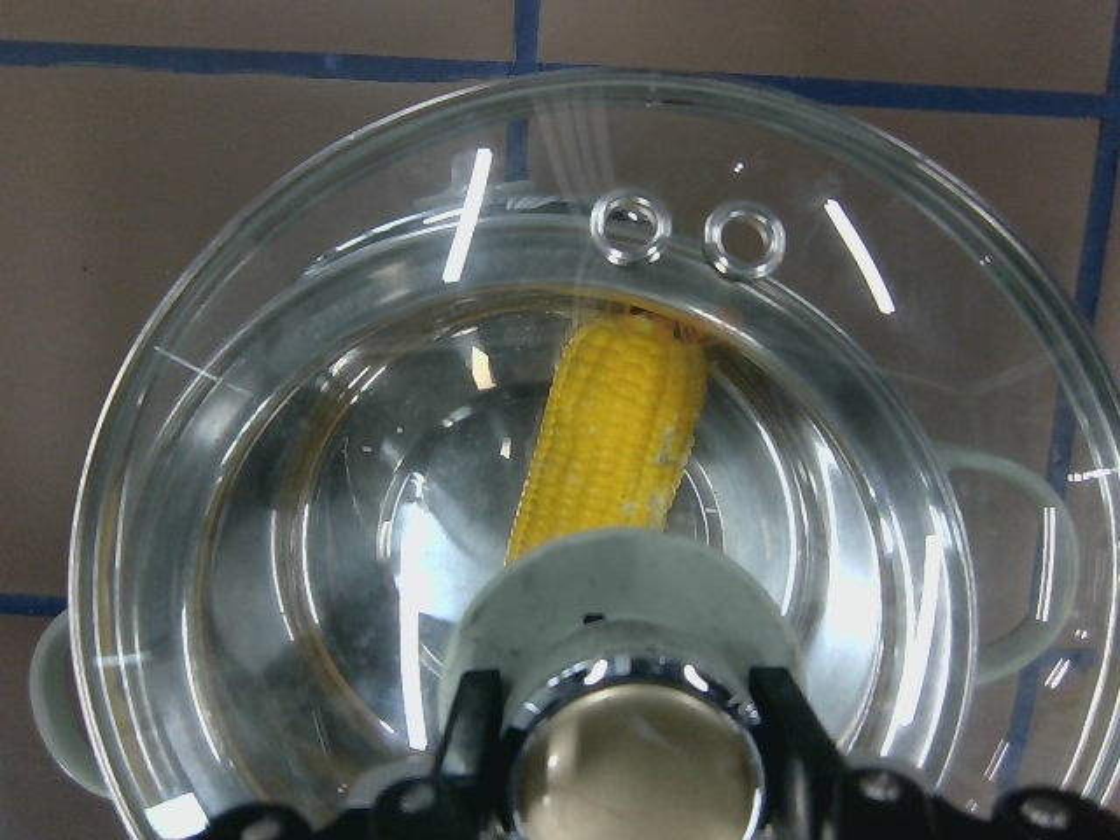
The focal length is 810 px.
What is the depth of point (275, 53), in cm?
33.1
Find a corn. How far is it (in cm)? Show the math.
Pixel: (613, 440)
Opposite edges: (539, 427), (685, 468)
Size in the image = √((685 − 539)² + (468 − 427)²) = 152 px
True size ≈ 5.1 cm
Distance = focal length × true size / size in the image = 810 × 5.1 / 152 = 27.2 cm
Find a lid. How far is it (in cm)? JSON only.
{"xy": [352, 350], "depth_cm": 21.9}
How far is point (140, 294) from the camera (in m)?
0.347
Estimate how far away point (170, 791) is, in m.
0.188
